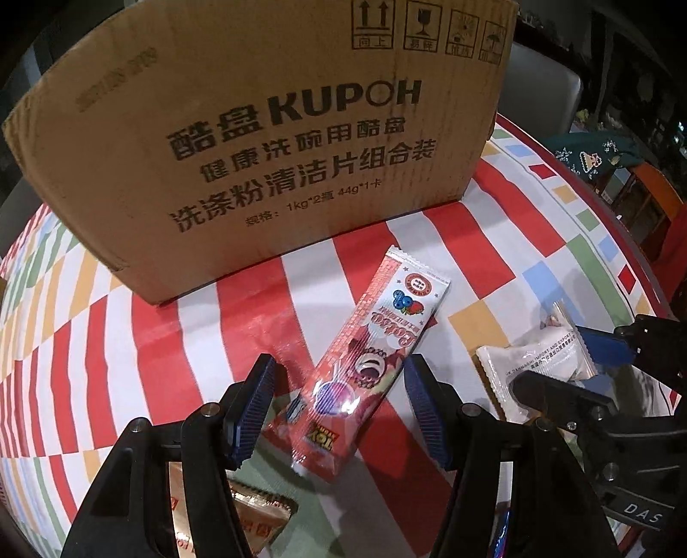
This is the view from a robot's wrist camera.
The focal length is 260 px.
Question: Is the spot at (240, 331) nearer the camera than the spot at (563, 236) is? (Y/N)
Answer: Y

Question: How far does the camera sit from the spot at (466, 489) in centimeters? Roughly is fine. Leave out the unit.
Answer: 5

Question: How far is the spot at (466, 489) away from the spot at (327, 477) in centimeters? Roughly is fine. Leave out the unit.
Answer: 7

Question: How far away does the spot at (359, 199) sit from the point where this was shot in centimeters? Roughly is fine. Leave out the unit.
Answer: 14

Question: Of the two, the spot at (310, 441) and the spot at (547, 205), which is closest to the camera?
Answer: spot at (310, 441)

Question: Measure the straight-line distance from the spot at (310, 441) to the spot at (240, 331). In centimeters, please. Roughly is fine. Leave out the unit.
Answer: 7

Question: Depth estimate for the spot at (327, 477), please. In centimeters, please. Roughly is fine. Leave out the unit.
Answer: 10

